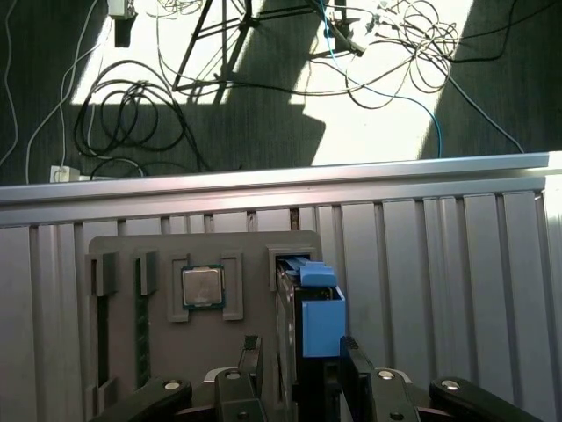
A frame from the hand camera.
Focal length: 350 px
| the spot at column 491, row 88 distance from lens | 1.209 m |
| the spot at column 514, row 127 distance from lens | 1.208 m |
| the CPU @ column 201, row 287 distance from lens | 0.299 m |
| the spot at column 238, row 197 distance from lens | 0.324 m |
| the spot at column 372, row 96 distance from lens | 1.195 m |
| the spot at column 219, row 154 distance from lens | 1.170 m |
